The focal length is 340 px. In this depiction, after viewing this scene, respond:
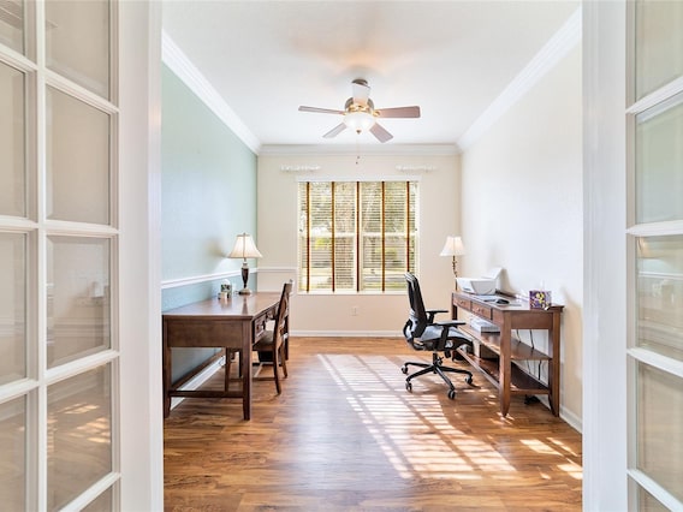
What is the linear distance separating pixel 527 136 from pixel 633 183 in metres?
2.43

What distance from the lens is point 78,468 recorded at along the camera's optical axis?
0.80 metres

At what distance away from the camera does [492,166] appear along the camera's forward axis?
3733 mm

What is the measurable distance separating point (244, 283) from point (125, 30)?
3079 millimetres

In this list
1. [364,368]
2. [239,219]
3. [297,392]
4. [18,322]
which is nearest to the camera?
[18,322]

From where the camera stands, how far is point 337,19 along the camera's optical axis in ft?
7.23

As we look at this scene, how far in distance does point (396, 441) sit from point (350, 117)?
2.60 meters

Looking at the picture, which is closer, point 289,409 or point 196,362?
point 289,409

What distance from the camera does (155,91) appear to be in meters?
0.97

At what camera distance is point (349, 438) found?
226 centimetres

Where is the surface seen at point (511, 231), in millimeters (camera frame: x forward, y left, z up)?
(3244, -1661, 240)

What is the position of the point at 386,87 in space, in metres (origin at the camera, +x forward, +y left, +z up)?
(3.09, -0.42, 1.54)

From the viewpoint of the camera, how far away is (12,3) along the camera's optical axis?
66 centimetres

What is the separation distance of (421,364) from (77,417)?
118 inches

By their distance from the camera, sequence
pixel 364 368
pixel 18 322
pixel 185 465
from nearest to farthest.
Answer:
1. pixel 18 322
2. pixel 185 465
3. pixel 364 368

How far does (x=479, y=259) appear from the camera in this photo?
163 inches

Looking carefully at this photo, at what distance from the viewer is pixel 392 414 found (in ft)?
8.50

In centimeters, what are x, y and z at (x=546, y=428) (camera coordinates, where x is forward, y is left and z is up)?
(233, -144, -121)

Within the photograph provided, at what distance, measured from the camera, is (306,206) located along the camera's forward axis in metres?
5.13

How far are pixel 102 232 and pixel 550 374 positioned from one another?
290cm

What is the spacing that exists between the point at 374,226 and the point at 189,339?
321 centimetres

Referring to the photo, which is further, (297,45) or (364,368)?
(364,368)
